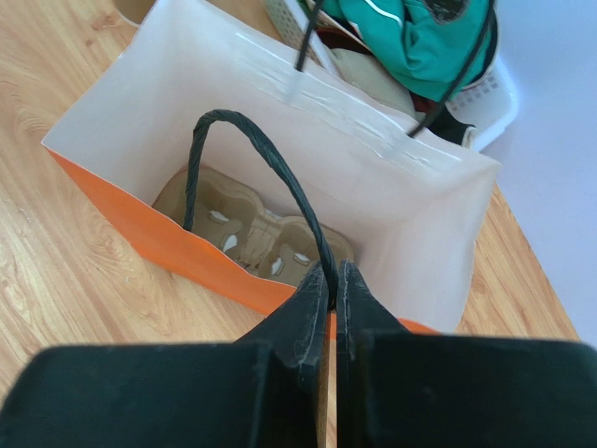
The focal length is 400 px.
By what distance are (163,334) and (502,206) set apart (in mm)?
545

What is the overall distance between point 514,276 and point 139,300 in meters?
0.56

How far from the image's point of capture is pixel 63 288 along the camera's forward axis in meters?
0.41

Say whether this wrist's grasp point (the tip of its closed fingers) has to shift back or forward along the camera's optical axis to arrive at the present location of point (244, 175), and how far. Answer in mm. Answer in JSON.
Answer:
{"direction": "forward", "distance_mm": 287}

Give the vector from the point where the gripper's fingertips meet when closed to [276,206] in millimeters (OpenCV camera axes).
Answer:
(-36, -37, 311)

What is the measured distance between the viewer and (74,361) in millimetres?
35

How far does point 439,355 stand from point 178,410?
0.02 metres

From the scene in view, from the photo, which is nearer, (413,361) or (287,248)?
(413,361)

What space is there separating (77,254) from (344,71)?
332 millimetres

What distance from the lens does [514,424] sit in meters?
0.03

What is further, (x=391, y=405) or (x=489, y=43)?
(x=489, y=43)

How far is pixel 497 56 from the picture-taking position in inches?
21.11

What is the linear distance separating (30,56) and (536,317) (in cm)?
77.4

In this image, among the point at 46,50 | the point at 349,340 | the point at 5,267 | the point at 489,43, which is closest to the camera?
the point at 349,340

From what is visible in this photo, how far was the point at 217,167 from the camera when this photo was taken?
0.44 m

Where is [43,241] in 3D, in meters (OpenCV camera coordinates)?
(-0.247, 0.017, 0.411)

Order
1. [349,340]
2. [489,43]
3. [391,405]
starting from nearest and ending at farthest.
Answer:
[391,405] < [349,340] < [489,43]

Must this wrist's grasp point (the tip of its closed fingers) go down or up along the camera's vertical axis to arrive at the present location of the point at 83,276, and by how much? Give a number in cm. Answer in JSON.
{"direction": "down", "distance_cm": 3.6}

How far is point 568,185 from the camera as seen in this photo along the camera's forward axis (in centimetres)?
54.8

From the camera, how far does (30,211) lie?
411 mm

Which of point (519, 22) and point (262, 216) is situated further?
point (519, 22)

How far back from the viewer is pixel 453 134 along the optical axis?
17.98 inches

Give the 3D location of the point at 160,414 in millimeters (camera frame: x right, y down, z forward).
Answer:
(-11, 15, 32)

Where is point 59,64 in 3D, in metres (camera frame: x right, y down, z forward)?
(-0.250, -0.168, 0.440)

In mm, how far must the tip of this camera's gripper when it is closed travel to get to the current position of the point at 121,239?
346

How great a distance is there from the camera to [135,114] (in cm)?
28.5

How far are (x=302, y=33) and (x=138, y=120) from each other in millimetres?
253
